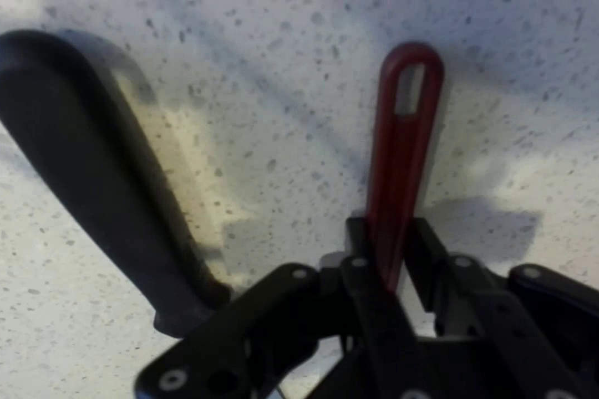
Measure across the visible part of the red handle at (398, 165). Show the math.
Physical size ~ 2.0 cm
Edge pixels: (371, 159), (423, 171)
Apparent size = sqrt((423 - 371)**2 + (171 - 159)**2) = 53 px
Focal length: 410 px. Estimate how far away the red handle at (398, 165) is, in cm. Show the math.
Distance from the camera = focal length * physical size / apparent size = 410 * 2.0 / 53 = 15.5 cm
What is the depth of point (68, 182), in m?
0.12
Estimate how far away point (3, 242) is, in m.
0.16
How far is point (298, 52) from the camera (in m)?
0.13
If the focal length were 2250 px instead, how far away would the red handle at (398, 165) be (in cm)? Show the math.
Distance from the camera = focal length * physical size / apparent size = 2250 * 2.0 / 53 = 84.9 cm
